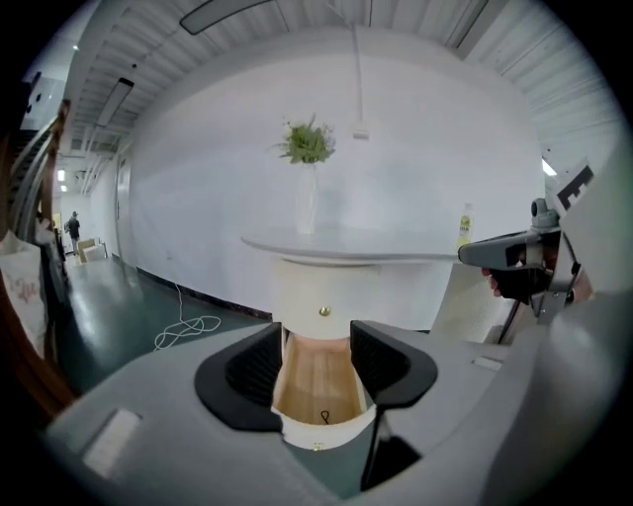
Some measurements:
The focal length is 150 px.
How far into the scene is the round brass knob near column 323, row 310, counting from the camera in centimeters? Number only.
36.2
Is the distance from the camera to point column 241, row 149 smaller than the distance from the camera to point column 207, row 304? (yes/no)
Yes.
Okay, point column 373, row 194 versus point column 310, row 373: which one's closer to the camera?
point column 310, row 373
